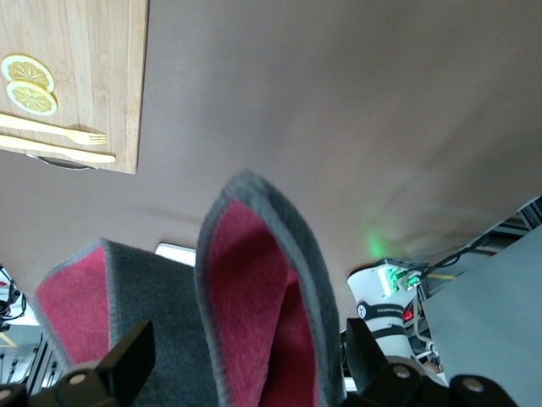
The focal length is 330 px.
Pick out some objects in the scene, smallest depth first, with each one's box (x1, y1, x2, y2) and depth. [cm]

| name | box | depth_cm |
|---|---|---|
| wooden cutting board | [0, 0, 148, 173] | 41.5 |
| lemon slice | [2, 55, 54, 92] | 42.8 |
| lemon slice | [7, 81, 58, 115] | 46.4 |
| wooden fork | [0, 114, 108, 145] | 52.4 |
| wooden knife | [0, 135, 116, 163] | 52.4 |

